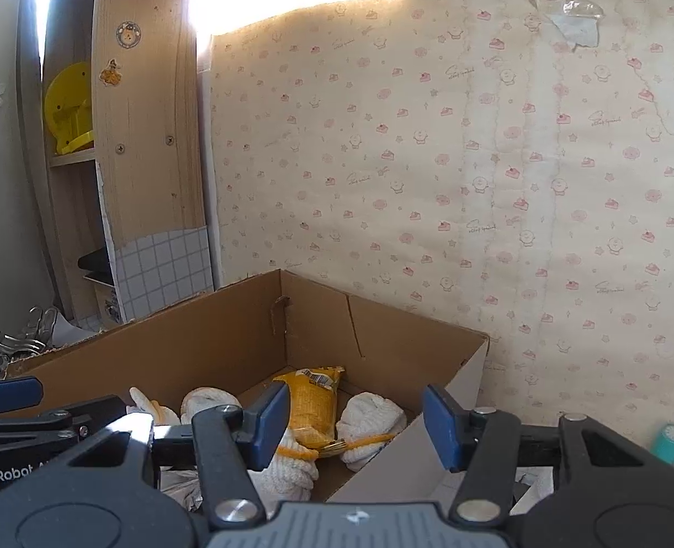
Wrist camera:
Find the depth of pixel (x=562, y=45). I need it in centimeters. 22.0 centimeters
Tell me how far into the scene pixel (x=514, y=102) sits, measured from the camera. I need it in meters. 0.255 meters
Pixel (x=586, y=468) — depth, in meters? 0.060 meters
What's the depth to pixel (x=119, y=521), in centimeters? 4.7 centimeters
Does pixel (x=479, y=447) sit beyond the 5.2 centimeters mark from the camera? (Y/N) Y
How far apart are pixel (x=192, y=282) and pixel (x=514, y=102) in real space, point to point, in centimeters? 40.2 centimeters
